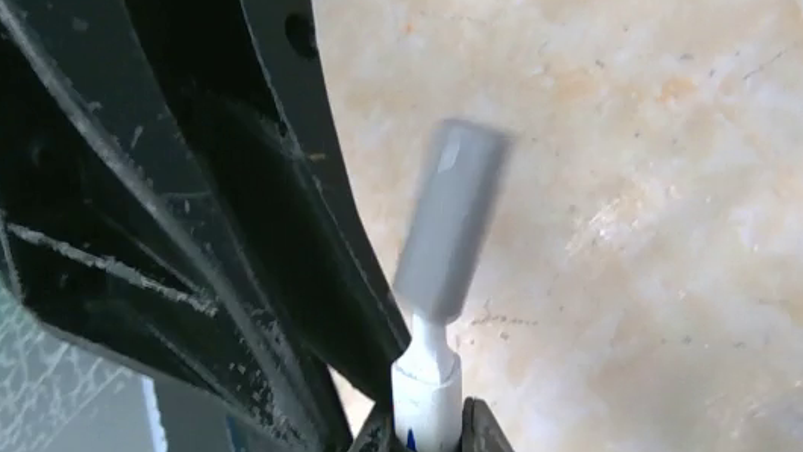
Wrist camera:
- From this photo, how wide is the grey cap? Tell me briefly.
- The physical width of the grey cap comes out to 0.011m.
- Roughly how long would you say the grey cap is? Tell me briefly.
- The maximum extent of the grey cap is roughly 0.030m.
